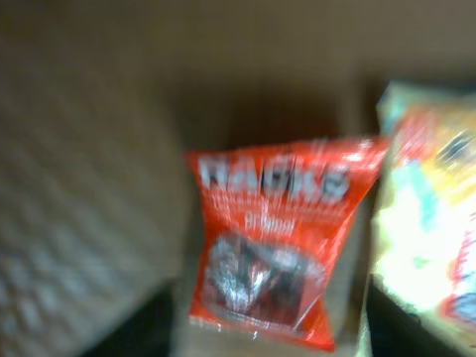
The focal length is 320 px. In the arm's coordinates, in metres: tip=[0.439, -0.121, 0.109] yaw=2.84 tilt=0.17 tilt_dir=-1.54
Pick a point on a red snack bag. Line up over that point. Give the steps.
Red snack bag: pixel (283, 191)
Spot straight below the gripper: (279, 198)
Gap right in the image: about 0.002 m
Gap up in the image: about 0.004 m
Image right, in the arm's axes = (cos(yaw), sin(yaw)) = (cos(2.84), sin(2.84)) = (-0.955, 0.297)
Image up, in the arm's axes = (-sin(yaw), cos(yaw)) = (-0.297, -0.955)
Move = gap right * image right + gap up * image up = 0.002 * (-0.955, 0.297) + 0.004 * (-0.297, -0.955) = (-0.003, -0.003) m
Goal = tip + move = (0.439, -0.121) + (-0.003, -0.003) = (0.436, -0.124) m
Length of the move = sqrt((-0.003)^2 + (-0.003)^2) = 0.004 m
Lined up before moving (within 0.02 m)? 0.004 < 0.02, so yes
